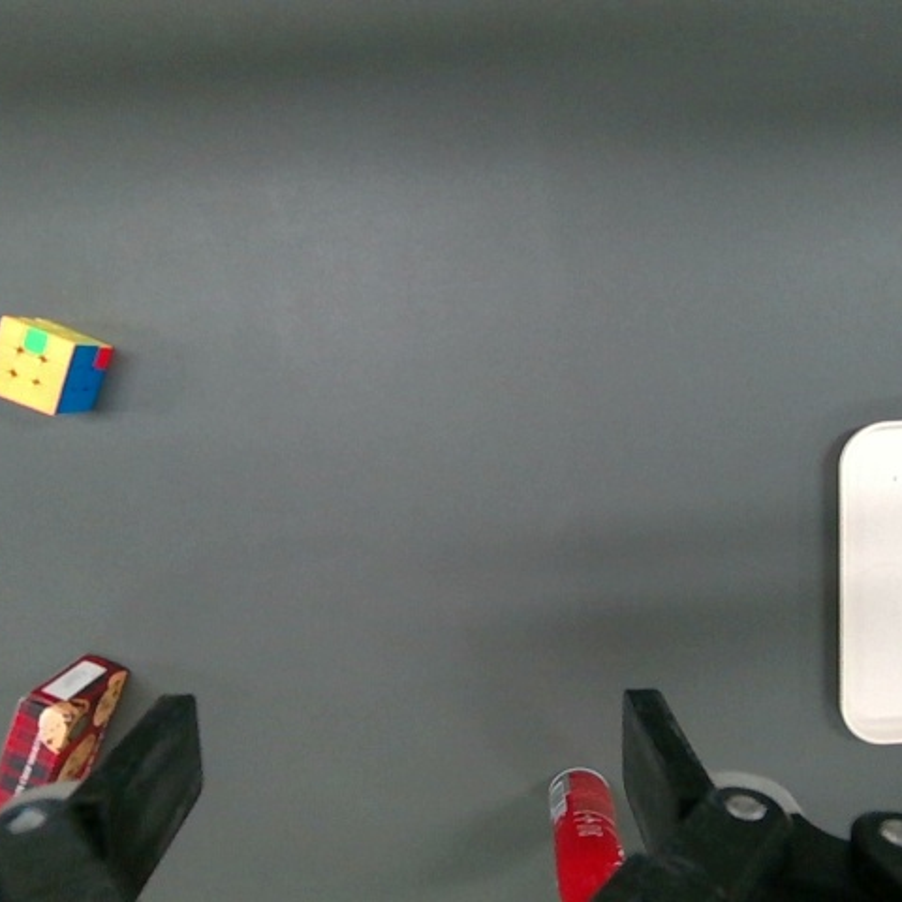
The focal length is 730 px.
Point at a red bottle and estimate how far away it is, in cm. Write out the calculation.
Position in the image: (589, 854)
Edges: (554, 837), (616, 831)
Size in the image = √((616 - 554)² + (837 - 831)²) = 62 px
True size ≈ 4.6 cm
Distance from the camera = focal length · true size / size in the image = 730 · 4.6 / 62 = 54.2 cm
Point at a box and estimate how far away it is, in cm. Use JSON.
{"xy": [59, 728], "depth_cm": 53.3}
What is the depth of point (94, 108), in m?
0.56
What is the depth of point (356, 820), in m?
0.63
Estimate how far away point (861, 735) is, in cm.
60.5
